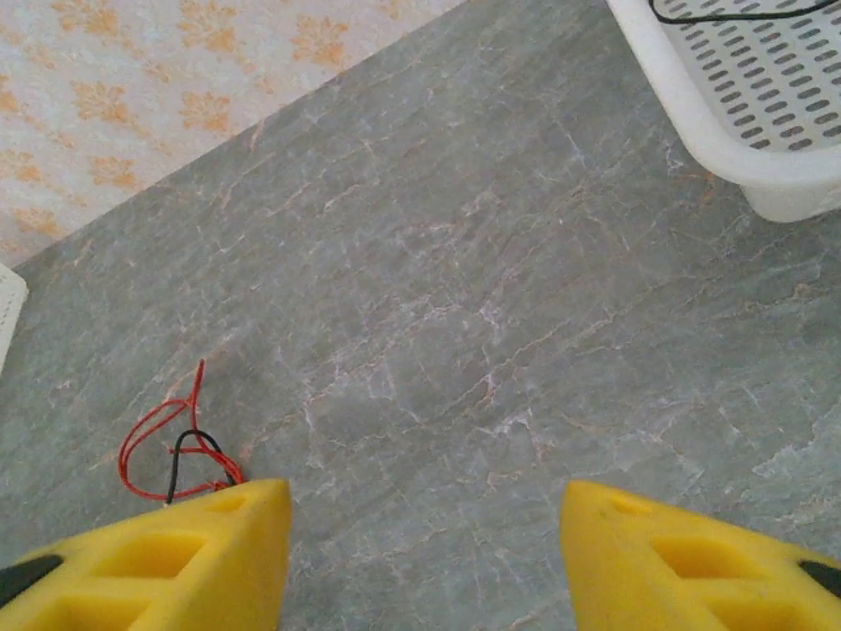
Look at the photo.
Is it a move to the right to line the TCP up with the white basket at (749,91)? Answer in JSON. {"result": true}
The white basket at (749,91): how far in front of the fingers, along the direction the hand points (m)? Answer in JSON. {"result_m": 0.249}
